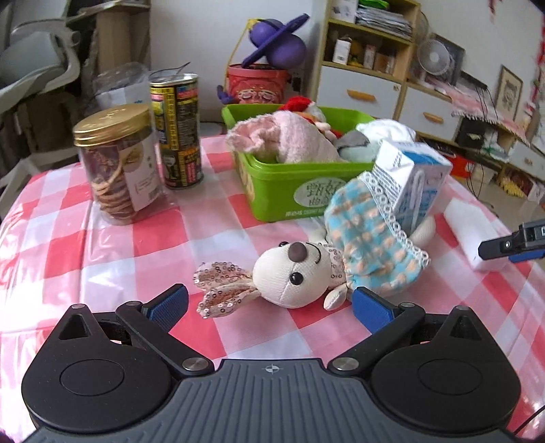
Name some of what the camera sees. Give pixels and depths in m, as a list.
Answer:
- cookie jar [118,163]: 0.196 m
- tall tin can [178,131]: 0.241 m
- cream plush mouse [294,272]: 0.148 m
- milk carton [413,181]: 0.176 m
- green bin [296,191]: 0.234 m

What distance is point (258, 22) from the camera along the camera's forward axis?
30.19 inches

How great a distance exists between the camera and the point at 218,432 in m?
0.037

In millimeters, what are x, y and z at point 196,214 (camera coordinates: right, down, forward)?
(-78, -16, 256)

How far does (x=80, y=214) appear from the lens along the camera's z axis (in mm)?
240

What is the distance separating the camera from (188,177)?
285mm

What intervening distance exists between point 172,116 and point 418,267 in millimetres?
265

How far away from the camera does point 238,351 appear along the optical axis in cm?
15.9

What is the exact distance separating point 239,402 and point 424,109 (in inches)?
49.72

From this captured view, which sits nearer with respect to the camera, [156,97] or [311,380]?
[311,380]

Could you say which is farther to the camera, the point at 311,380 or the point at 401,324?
the point at 401,324

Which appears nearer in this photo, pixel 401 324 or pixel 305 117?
pixel 401 324

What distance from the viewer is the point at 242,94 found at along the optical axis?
0.940 m

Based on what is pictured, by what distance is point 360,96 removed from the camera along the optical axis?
2.946 feet

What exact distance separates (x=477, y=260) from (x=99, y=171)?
401mm

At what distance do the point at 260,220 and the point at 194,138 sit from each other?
0.387 ft

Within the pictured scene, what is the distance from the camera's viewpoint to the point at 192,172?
285 millimetres

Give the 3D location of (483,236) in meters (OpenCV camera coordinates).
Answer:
(0.253, 0.007, 0.227)
